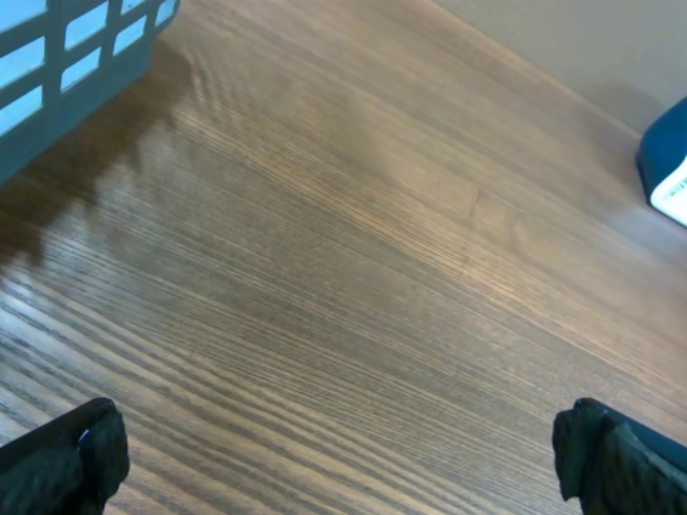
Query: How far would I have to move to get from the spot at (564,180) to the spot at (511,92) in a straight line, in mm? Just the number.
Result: 120
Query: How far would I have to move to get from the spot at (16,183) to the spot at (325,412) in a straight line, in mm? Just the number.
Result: 175
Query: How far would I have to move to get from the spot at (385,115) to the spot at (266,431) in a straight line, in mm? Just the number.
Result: 255
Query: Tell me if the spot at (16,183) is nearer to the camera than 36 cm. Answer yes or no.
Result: yes
